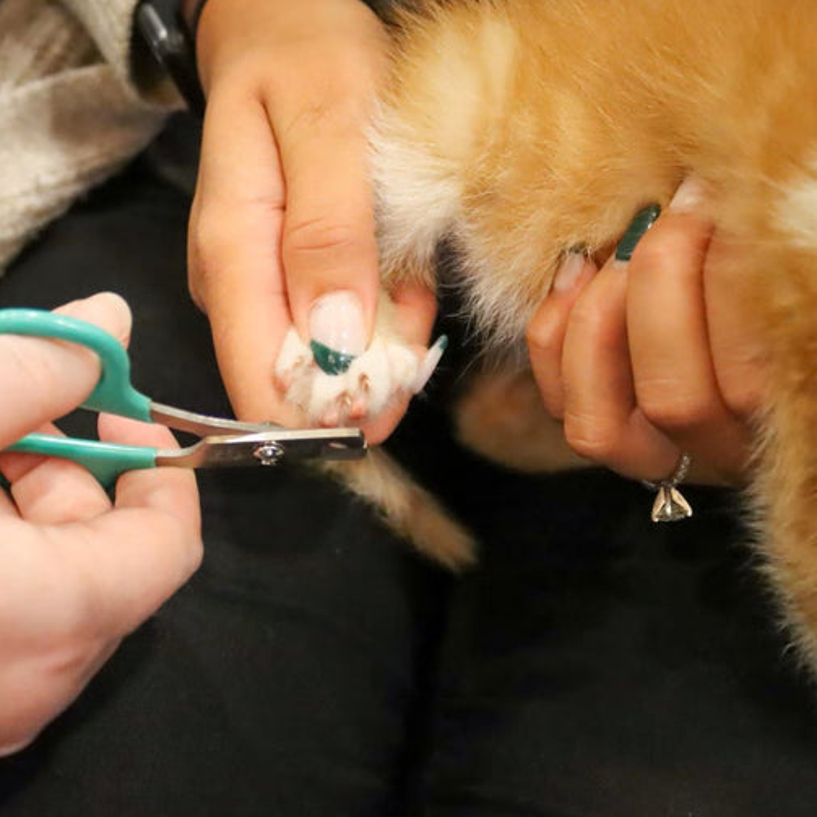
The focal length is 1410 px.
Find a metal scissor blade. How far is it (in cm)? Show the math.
Pixel: (268, 449)
Edges: (156, 458), (366, 440)
Apparent size = sqrt((366 - 156)^2 + (458 - 440)^2) = 211 px
Actual size ≈ 4.3 cm
Depth = focal length * actual size / apparent size = 1410 * 4.3 / 211 = 28.7 cm
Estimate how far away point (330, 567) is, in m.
0.359
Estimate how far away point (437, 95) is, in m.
0.323
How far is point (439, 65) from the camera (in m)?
0.326
